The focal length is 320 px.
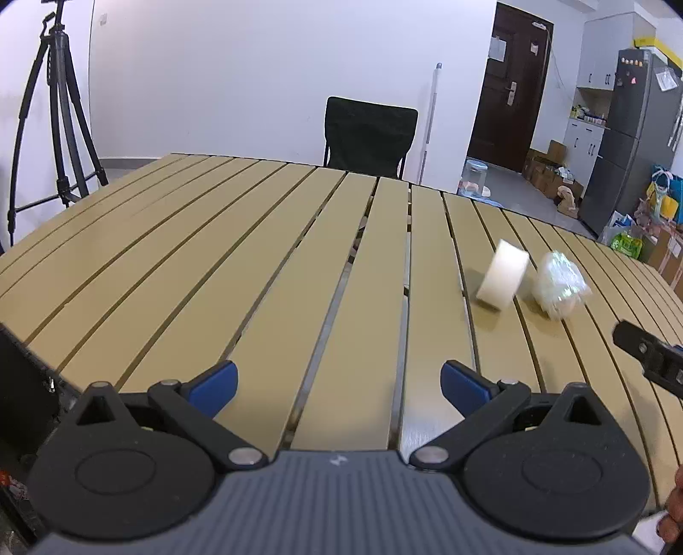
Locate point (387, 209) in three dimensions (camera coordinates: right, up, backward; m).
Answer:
(0.067, 0.109, -0.448)

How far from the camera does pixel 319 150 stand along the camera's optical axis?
1.688 meters

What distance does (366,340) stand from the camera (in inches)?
9.25

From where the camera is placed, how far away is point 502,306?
27.5 centimetres

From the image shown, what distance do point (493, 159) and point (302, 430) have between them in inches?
165.78

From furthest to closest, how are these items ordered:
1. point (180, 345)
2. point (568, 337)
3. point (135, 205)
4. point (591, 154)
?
point (591, 154) → point (135, 205) → point (568, 337) → point (180, 345)

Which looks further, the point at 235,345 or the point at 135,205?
the point at 135,205

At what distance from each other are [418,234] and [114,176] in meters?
2.450

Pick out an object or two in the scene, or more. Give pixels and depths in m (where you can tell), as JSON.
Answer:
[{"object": "tan slatted table", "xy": [255, 238], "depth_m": 0.337}, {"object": "black chair", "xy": [369, 136], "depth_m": 1.163}, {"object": "tripod", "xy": [51, 115]}]

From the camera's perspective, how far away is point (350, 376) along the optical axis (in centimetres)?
20.6

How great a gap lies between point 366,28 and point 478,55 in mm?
597

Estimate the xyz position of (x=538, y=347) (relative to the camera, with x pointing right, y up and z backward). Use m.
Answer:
(0.180, -0.056, -0.245)

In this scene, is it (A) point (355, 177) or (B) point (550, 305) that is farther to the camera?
(A) point (355, 177)

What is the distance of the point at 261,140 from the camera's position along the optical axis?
1703 millimetres

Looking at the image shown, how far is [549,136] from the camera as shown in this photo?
3114 mm

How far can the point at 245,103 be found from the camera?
1.582m

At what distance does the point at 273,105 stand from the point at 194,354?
5.781 ft

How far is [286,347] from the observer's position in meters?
0.220
